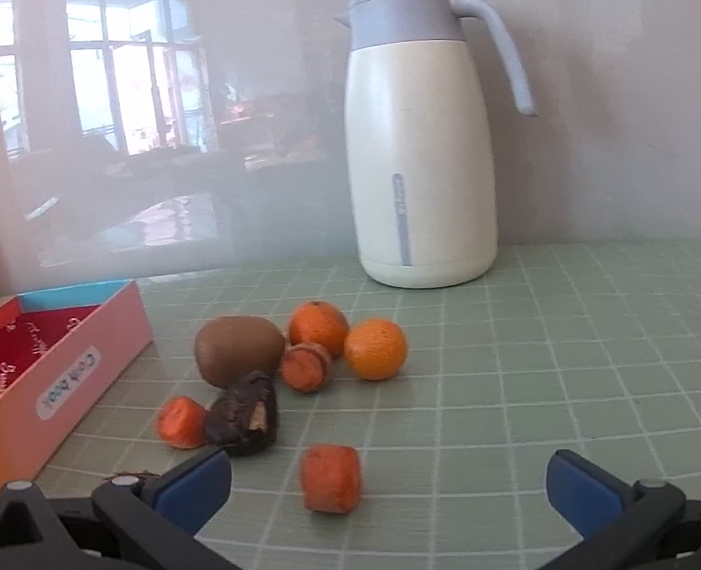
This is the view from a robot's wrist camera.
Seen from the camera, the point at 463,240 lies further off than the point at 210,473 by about 11.6 in.
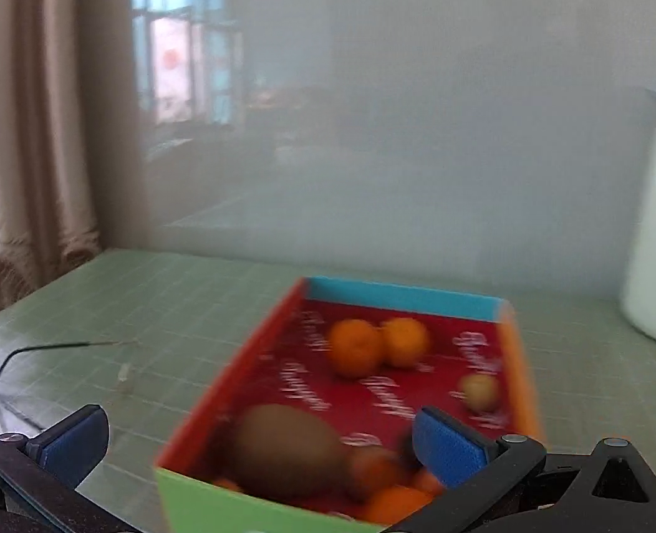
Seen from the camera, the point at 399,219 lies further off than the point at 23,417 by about 12.1 in.
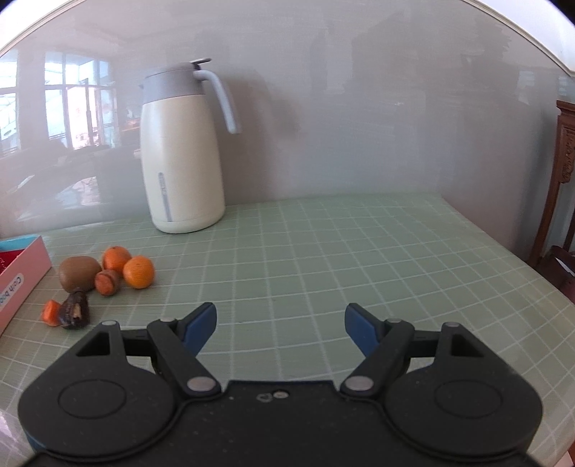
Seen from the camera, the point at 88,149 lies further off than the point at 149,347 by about 14.2 in.
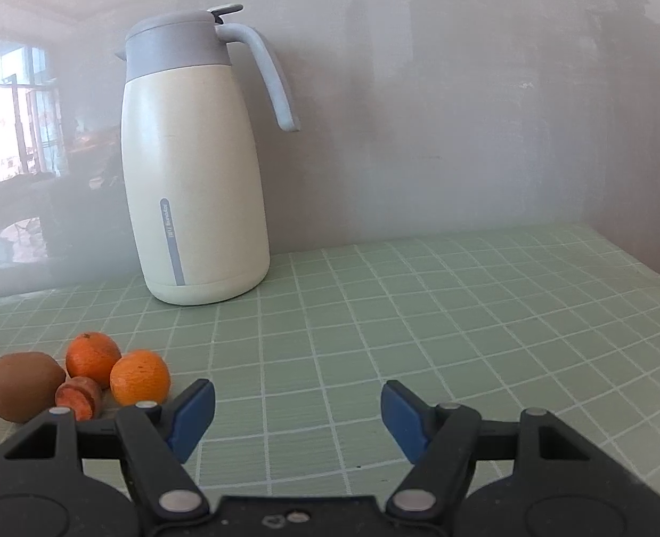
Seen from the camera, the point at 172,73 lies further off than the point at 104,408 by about 2.6 in.
